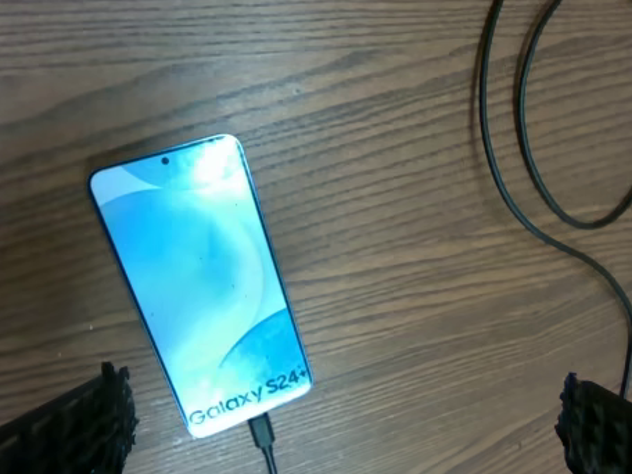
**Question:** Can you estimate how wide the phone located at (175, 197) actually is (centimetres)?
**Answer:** I'd put it at 7.3 centimetres.

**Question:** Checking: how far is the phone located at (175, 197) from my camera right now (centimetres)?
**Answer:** Looks like 22.4 centimetres.

